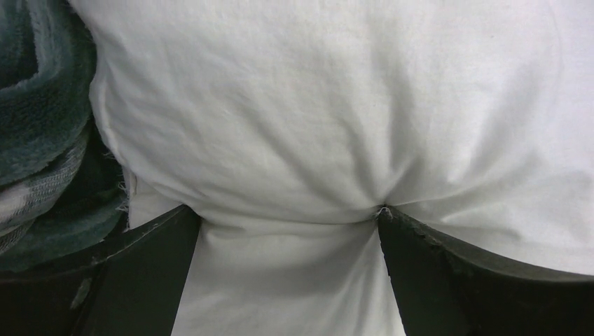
How far is it from the spot at (65, 309) over to the spot at (526, 117) (centimetres)? Reply in plain English.
=> 18.3 cm
Range to the spot at (449, 88) (centimetres)? Reply in plain English.
=> 12.9 cm.
If I drew a straight line from the spot at (471, 154) to the spot at (505, 148), how long would it be (centimetres)? Reply in plain English.
=> About 1.9 cm.
Tell me the distance from the camera to the spot at (65, 309). (Unit: centimetres) Reply in plain English.
=> Maybe 6.2 cm.
